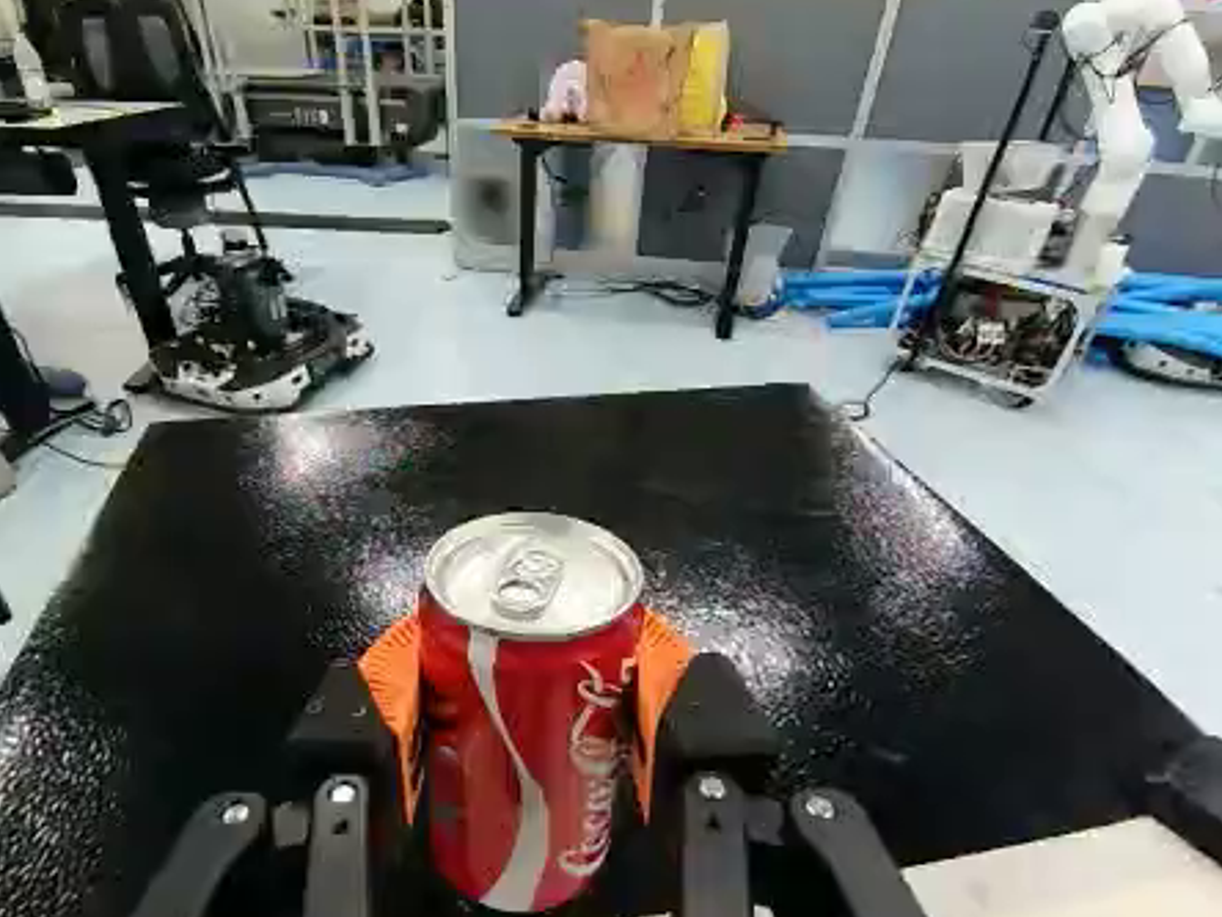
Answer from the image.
- The length of the red can is what? Use centimetres.
- 11.2 cm.
- The red can — how wide is it in reality? Use centimetres.
- 4.8 cm.
- How far does the camera sit from the red can? Use centimetres.
- 15.4 cm.
